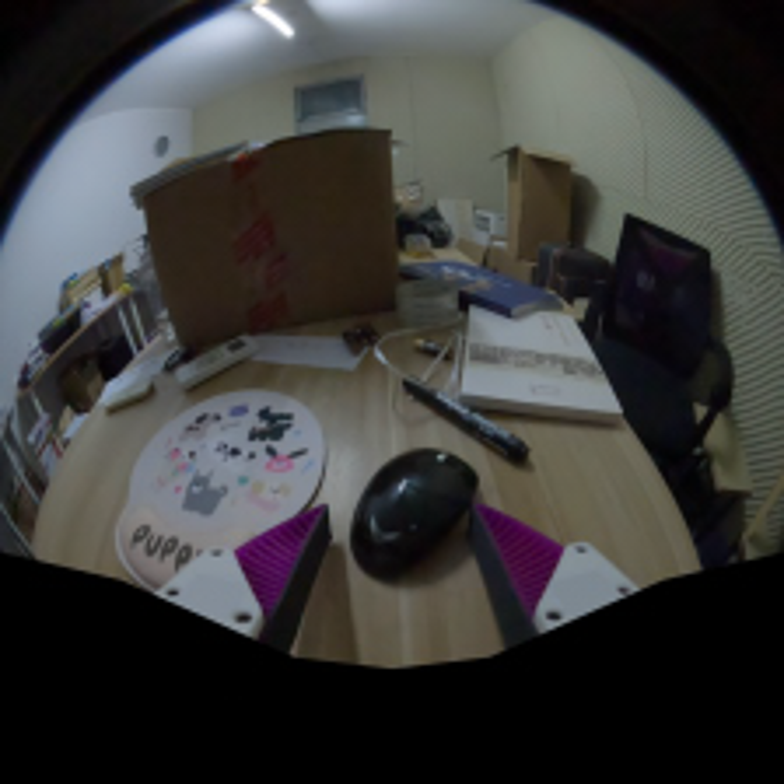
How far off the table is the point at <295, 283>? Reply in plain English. It's 7.7 cm up.
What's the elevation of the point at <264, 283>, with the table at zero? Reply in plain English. Its height is 8.8 cm.
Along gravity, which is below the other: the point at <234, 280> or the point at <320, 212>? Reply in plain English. The point at <234, 280> is lower.
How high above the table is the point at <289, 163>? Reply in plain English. Its height is 27.3 cm.
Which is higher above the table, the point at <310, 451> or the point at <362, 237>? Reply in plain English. It's the point at <362, 237>.
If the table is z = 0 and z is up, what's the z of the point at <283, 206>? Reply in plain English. Its height is 20.4 cm.
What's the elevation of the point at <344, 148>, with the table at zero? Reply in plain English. Its height is 28.4 cm.
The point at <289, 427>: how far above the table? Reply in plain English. Its height is 0.0 cm.
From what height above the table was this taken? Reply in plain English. It's 19.6 cm up.
